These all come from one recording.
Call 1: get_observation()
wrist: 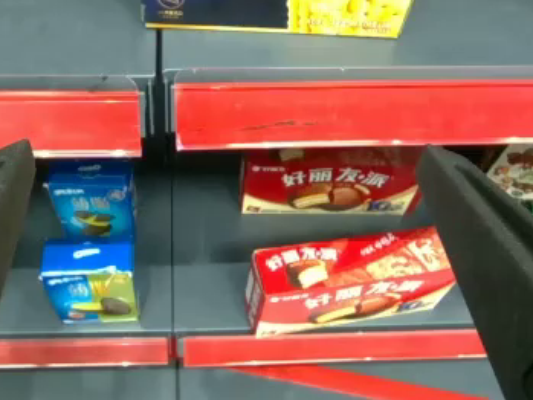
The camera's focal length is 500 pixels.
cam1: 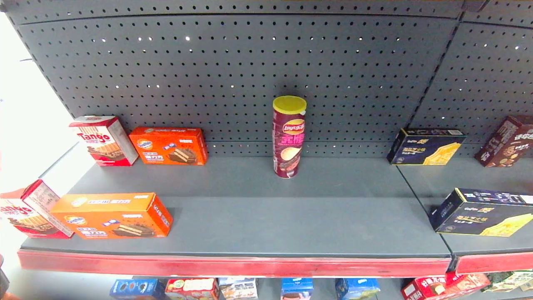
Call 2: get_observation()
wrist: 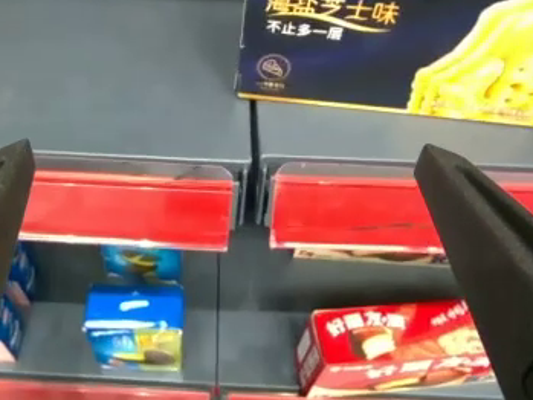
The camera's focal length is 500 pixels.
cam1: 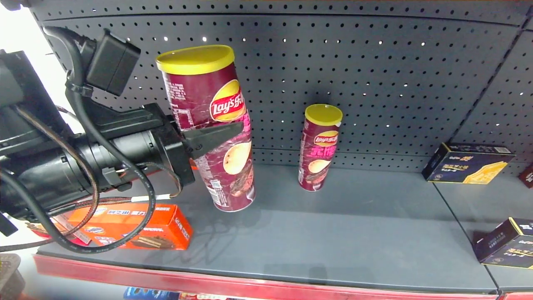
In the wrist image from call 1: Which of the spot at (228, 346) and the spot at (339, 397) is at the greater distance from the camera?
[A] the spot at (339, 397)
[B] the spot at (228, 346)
[A]
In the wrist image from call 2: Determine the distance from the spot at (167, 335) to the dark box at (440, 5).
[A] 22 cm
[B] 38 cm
[B]
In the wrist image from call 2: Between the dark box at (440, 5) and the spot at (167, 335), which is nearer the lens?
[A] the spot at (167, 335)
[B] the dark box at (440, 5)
[B]
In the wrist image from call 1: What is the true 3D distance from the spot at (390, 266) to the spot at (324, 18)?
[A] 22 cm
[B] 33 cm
[B]
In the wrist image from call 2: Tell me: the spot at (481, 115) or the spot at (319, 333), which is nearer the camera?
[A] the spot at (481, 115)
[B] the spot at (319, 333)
[A]
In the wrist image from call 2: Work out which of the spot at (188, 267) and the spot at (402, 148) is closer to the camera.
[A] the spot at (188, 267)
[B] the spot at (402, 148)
[B]
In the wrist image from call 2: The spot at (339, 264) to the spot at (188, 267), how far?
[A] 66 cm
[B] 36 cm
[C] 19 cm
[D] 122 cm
[C]
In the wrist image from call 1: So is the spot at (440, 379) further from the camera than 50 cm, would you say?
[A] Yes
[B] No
[A]
